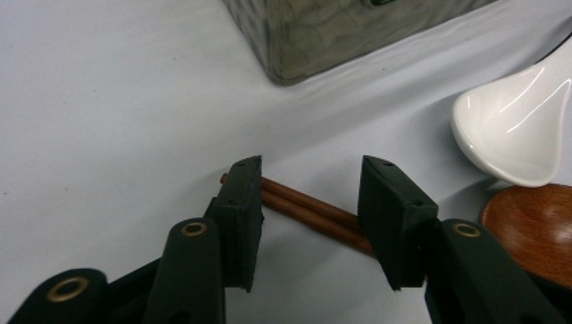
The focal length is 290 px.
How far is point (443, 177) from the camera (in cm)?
12.1
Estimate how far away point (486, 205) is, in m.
0.100
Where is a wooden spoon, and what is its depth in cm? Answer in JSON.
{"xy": [532, 228], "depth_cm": 10.2}
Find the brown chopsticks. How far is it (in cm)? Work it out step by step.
Location: (306, 208)
Opposite edges: (313, 228), (325, 202)
Apparent size = sqrt((325 - 313)^2 + (228 - 202)^2) = 29 px
Physical size: about 1.1 cm
Depth = focal length * physical size / apparent size = 290 * 1.1 / 29 = 11.0 cm
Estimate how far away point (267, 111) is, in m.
0.132
